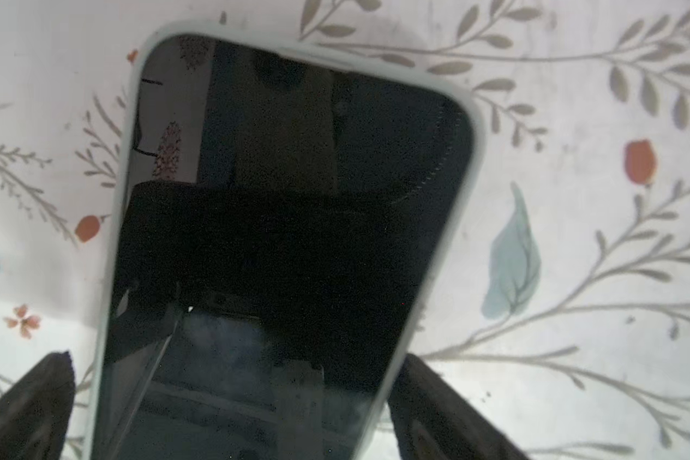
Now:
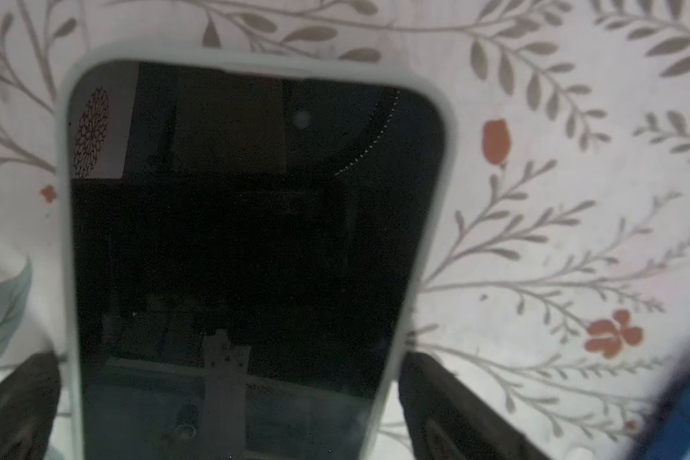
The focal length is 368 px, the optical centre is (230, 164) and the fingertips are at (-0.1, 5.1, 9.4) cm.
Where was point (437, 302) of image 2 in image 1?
[576, 323]
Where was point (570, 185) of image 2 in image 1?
out of view
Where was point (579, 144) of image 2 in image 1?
out of view
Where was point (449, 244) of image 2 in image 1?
[589, 264]
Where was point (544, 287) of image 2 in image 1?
out of view
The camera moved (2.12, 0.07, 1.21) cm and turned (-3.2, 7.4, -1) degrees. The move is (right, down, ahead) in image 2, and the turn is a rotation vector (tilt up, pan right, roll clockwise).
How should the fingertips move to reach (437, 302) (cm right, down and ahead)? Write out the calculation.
In image 1: (576, 323)
Lens distortion: small
Without the rotation = (576, 323) rotated by (3.2, -7.4, 1) degrees = (488, 290)
Shift in x = 488 - 437 = 51 px
Pixels from centre = 488 - 230 = 258 px
Depth = (focal length × move right - pixels from centre × move ahead) / shift = (368 × 2.12 - 258 × 1.21) / 51 = (780.16 - 312.18) / 51 = 467.98 / 51 = 9.2 cm
Right of the camera ≈ 5.2 cm
Down from the camera ≈ 3.2 cm
Offset = (right, down, depth) - fingertips = (5.2, 3.2, 9.2) - (-0.1, 5.1, 9.4) = (5.3, -1.9, -0.2) cm
Between the fingers? no
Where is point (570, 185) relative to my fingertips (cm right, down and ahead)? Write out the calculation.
In image 1: out of view, so can't triangulate
Depth ≈ 8.3 cm
Right of the camera = (x - centre x) × depth / focal length = (570 - 230) × 8.3 / 368 = 7.7 cm
Down from the camera = (y - centre y) × depth / focal length = (185 - 164) × 8.3 / 368 = 0.5 cm
Offset = (right, down, depth) - fingertips = (7.7, 0.5, 8.3) - (-0.1, 5.1, 9.4) = (7.8, -4.6, -1.1) cm
Between the fingers? no
